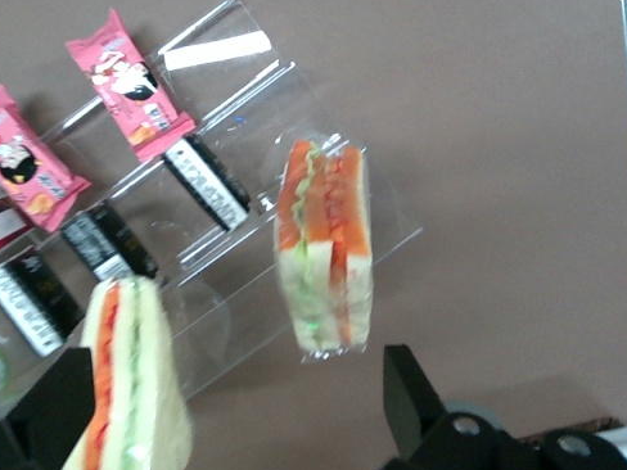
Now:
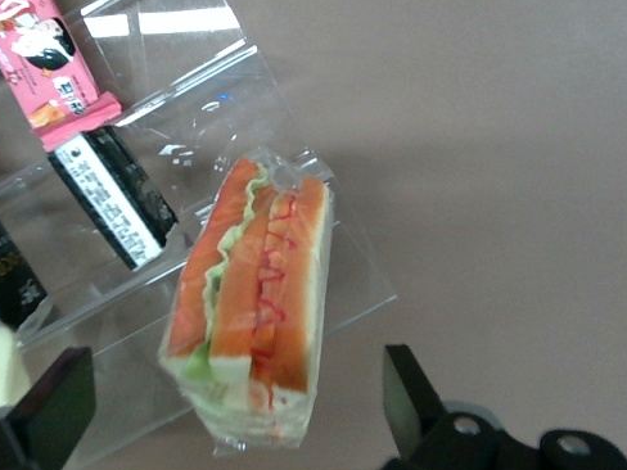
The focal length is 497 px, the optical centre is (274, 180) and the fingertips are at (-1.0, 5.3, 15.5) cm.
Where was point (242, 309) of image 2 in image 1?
[320, 221]
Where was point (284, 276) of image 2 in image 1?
[343, 202]
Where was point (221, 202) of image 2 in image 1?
[291, 168]
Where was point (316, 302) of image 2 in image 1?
[366, 213]
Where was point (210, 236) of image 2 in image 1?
[288, 188]
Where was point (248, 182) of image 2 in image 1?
[306, 154]
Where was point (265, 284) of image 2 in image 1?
[331, 208]
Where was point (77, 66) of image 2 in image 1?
[161, 95]
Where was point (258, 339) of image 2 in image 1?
[334, 235]
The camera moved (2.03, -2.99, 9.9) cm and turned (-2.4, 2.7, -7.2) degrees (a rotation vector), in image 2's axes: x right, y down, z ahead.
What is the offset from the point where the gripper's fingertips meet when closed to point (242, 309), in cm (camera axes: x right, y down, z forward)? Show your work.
Match in image 1: (320, 221)
Lens distortion: small
Without the rotation = (320, 221) rotated by (2.4, -2.7, 7.2) degrees = (292, 204)
Shift in y = 204 - 309 = -105 px
Pixels from centre = 204 - 180 = 24 px
Depth = (focal length * move down - pixels from centre * move ahead) / shift = (497 * (-2.99) - 24 * 9.9) / (-105) = (-1486.03 - 237.6) / (-105) = -1723.63 / (-105) = 16.4 cm
Right of the camera = (x - centre x) * depth / focal length = (242 - 274) * 16.4 / 497 = -1.1 cm
Down from the camera = (y - centre y) * depth / focal length = (309 - 180) * 16.4 / 497 = 4.3 cm
Offset = (right, down, depth) - fingertips = (-1.1, 4.3, 16.4) - (-1.0, 5.3, 15.5) = (-0.1, -1.0, 0.9) cm
Would closing now pinch that exact spot? maybe
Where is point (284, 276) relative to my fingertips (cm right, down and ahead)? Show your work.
Match in image 1: (343, 202)
Lens distortion: small
Without the rotation = (343, 202) rotated by (2.4, -2.7, 7.2) degrees = (317, 188)
Shift in y = 188 - 276 = -88 px
Pixels from centre = 188 - 180 = 8 px
Depth = (focal length * move down - pixels from centre * move ahead) / shift = (497 * (-2.99) - 8 * 9.9) / (-88) = (-1486.03 - 79.2) / (-88) = -1565.23 / (-88) = 17.8 cm
Right of the camera = (x - centre x) * depth / focal length = (284 - 274) * 17.8 / 497 = 0.4 cm
Down from the camera = (y - centre y) * depth / focal length = (276 - 180) * 17.8 / 497 = 3.4 cm
Offset = (right, down, depth) - fingertips = (0.4, 3.4, 17.8) - (-1.0, 5.3, 15.5) = (1.4, -1.9, 2.3) cm
Would closing now pinch that exact spot? no
